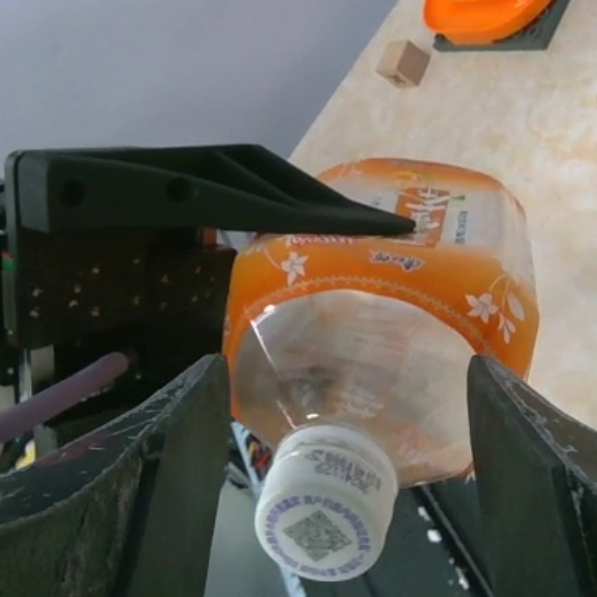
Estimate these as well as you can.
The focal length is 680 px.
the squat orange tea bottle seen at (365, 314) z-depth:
18.8 centimeters.
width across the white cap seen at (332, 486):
2.9 centimeters.
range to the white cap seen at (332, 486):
14.9 centimeters.
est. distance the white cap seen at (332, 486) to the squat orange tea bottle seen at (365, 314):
5.3 centimeters.
